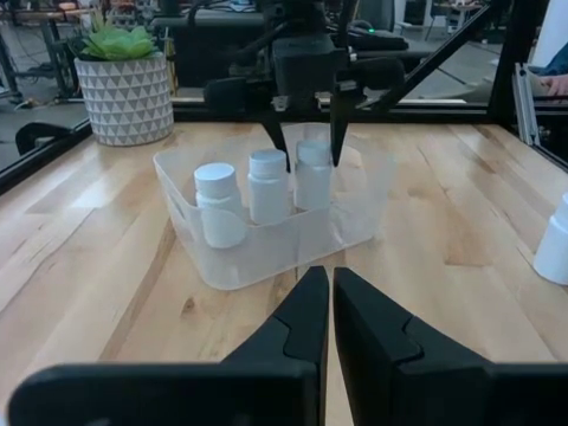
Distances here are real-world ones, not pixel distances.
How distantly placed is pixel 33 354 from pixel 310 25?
32.6cm

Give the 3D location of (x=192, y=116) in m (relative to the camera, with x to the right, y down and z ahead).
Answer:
(-0.178, -0.188, 0.753)

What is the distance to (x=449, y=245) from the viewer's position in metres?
0.356

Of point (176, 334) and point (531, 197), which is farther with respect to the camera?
point (531, 197)

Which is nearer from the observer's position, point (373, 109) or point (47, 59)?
point (373, 109)

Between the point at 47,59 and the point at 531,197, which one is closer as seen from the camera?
the point at 531,197

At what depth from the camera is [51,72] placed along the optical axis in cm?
359.0

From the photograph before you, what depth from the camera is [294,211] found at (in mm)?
401

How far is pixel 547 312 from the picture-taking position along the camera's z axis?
11.12 inches

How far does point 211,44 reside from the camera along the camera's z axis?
3.455 ft

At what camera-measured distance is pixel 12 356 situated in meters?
0.265

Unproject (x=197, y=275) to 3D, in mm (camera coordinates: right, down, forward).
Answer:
(-76, 55, 340)

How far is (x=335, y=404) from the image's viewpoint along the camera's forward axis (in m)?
0.231

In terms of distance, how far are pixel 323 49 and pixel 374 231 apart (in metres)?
0.173

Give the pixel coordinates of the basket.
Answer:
(269, 230)

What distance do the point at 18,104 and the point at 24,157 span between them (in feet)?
12.177

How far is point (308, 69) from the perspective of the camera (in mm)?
308

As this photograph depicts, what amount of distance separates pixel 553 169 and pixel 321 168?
36.7cm
